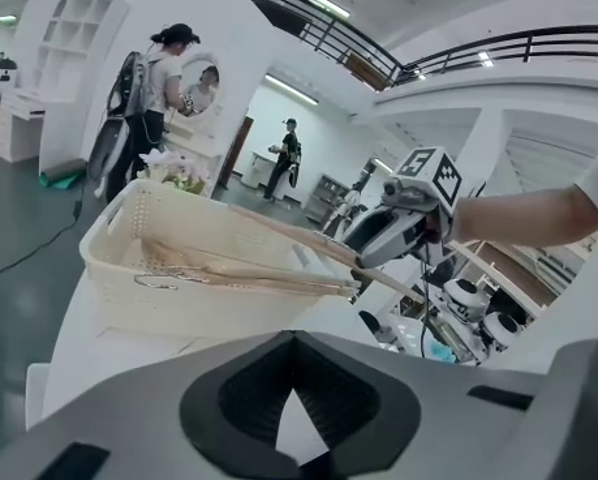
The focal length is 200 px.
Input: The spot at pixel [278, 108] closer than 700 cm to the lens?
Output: Yes
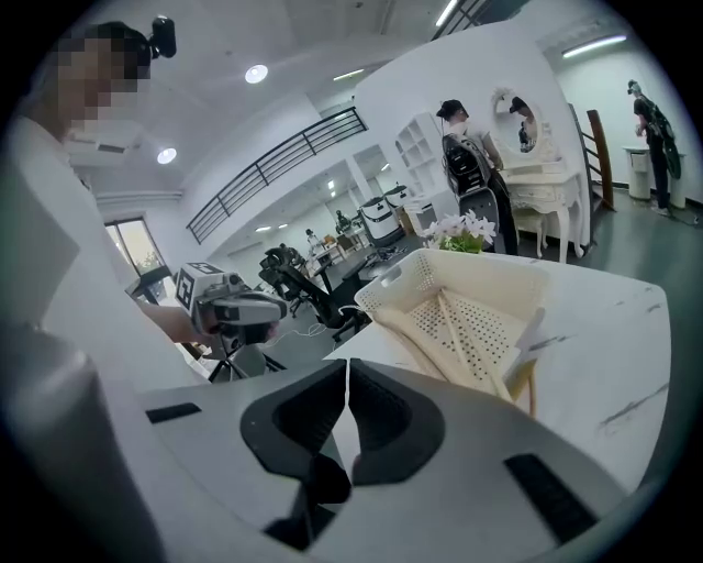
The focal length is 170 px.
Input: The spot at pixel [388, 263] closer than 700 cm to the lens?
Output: Yes
